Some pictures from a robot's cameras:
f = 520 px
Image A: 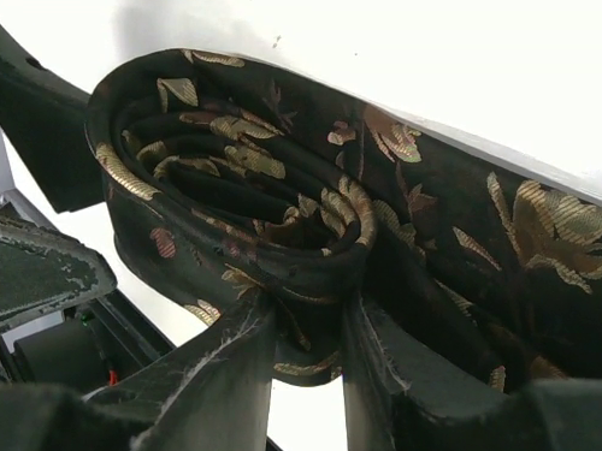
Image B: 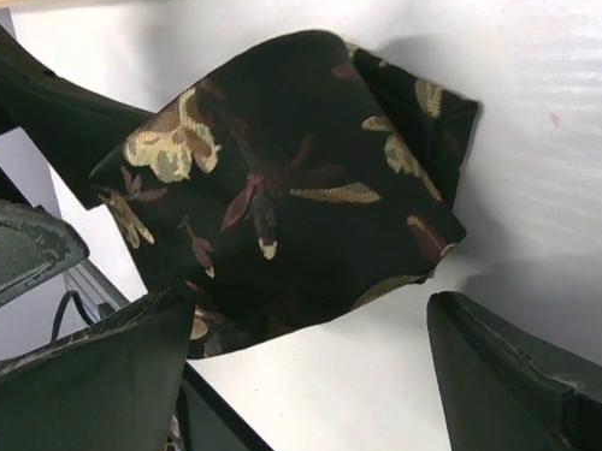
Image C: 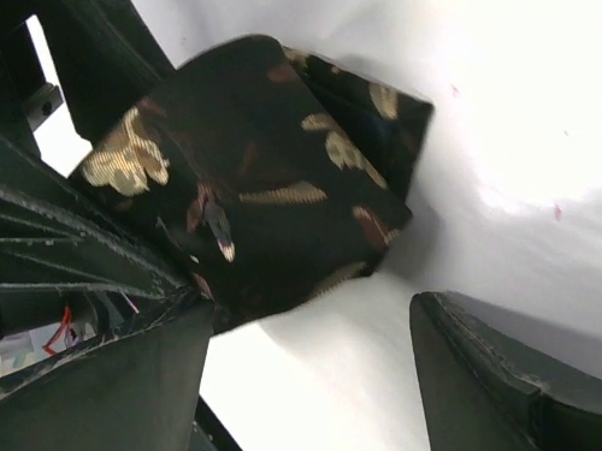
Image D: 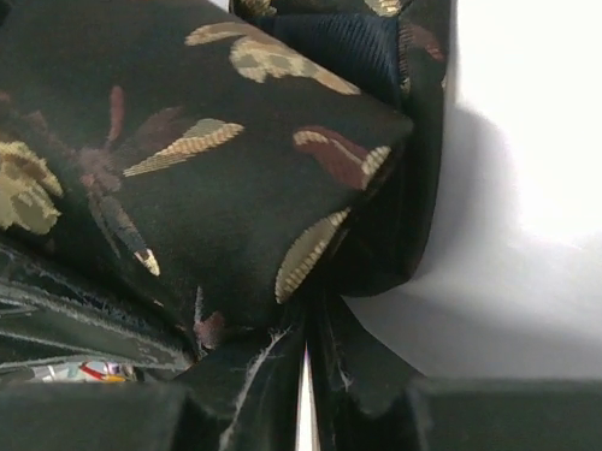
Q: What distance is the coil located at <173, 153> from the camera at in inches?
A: 3.6 inches
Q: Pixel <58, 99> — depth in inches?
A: 3.9 inches
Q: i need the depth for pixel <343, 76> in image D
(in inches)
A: 4.4 inches
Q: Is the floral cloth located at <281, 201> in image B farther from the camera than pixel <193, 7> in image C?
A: no
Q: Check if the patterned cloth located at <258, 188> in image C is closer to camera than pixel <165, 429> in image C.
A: no
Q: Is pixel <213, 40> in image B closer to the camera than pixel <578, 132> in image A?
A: no
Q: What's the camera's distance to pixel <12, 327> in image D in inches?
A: 4.8 inches
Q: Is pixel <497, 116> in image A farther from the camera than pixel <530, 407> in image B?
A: yes
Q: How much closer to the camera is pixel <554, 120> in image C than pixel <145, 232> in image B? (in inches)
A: 1.4 inches
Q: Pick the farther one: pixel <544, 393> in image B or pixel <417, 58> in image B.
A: pixel <417, 58> in image B
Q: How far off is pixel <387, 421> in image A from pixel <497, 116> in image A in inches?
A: 3.3 inches
